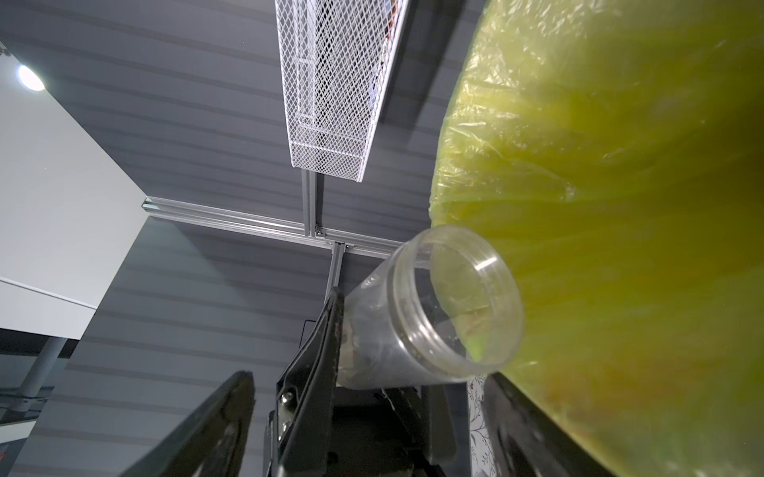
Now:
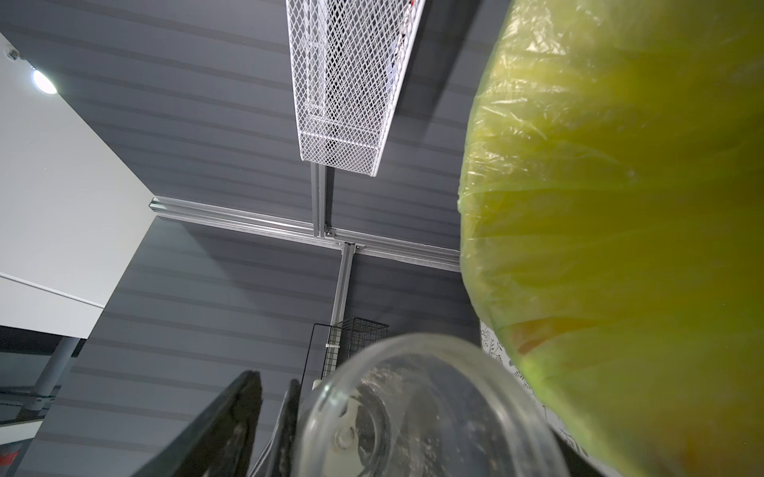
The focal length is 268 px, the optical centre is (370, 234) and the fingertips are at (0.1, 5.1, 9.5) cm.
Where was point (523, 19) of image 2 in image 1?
[481, 56]
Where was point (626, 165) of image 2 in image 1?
[565, 181]
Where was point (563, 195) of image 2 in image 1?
[515, 206]
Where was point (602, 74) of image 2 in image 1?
[545, 104]
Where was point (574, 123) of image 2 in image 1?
[524, 144]
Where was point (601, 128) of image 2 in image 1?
[545, 149]
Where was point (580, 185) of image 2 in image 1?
[529, 197]
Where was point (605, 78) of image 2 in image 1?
[548, 108]
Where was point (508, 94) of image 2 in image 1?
[470, 117]
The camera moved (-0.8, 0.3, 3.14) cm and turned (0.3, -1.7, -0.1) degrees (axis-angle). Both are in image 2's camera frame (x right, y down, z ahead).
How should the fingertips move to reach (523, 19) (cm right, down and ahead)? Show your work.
Match in image 1: (481, 56)
Lens distortion: small
Corrected for the turn = (481, 56) rotated by (-0.3, 1.7, 0.1) degrees = (490, 56)
Disparity in y = 56 - 19 = 37 px
Pixels from centre = 56 - 234 = -178 px
Depth = (focal length × move down - pixels from centre × move ahead) / disparity = (268 × 0.3 - (-178) × 3.14) / 37 = (80.4 - (-558.92)) / 37 = 639.32 / 37 = 17.3 cm
Right of the camera ≈ 9.9 cm
Down from the camera ≈ -13.0 cm
From the fingertips = (right, down, depth) - fingertips = (9.9, -13.0, 17.3) - (0.1, 5.1, 9.5) = (9.8, -18.1, 7.8) cm
Is that point where the fingertips would close? no
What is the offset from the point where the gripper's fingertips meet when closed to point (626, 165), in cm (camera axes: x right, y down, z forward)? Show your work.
Match in image 1: (565, 181)
Lens distortion: small
Corrected for the turn = (565, 181) rotated by (-0.3, 1.7, 0.1) degrees = (577, 182)
Disparity in x = 577 - 626 = -49 px
Pixels from centre = 577 - 370 = 207 px
Depth = (focal length × move right - pixels from centre × move ahead) / disparity = (268 × (-0.8) - 207 × 3.14) / (-49) = (-214.4 - 649.98) / (-49) = -864.38 / (-49) = 17.6 cm
Right of the camera ≈ 16.9 cm
Down from the camera ≈ -4.2 cm
From the fingertips = (right, down, depth) - fingertips = (16.9, -4.2, 17.6) - (0.1, 5.1, 9.5) = (16.8, -9.3, 8.1) cm
Is that point where the fingertips would close? no
